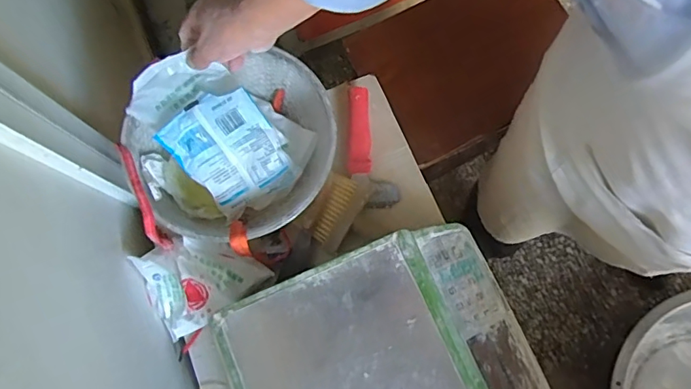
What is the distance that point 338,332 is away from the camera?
20.51 inches

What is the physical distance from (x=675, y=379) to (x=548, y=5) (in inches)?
36.27

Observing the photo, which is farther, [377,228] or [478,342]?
[377,228]

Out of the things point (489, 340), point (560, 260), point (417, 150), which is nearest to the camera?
point (489, 340)

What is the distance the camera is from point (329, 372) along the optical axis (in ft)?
1.675

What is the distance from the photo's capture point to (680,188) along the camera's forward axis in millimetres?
359

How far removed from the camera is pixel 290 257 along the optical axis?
2.075ft

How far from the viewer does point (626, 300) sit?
1218mm

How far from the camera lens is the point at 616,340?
1.201 meters

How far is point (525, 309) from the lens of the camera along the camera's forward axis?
1230 millimetres

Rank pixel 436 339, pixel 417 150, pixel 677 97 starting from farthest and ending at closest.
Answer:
pixel 417 150 → pixel 436 339 → pixel 677 97

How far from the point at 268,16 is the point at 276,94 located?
20.4 cm

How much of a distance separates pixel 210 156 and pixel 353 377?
0.297 metres

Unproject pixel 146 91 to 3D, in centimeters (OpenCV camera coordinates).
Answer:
(-23.0, -11.9, 57.5)

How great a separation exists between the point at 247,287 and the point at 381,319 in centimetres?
18.0

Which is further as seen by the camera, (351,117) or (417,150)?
(417,150)

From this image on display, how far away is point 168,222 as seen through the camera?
0.563 metres

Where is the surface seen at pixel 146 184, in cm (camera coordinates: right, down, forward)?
(-23.1, -1.2, 57.7)

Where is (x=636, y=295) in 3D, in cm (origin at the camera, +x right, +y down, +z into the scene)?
(71.1, 24.7, 121.6)

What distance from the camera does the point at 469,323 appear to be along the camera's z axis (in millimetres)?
560

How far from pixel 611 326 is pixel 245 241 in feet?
3.381

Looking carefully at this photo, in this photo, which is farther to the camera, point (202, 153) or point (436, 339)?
point (202, 153)

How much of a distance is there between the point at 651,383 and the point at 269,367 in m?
1.066
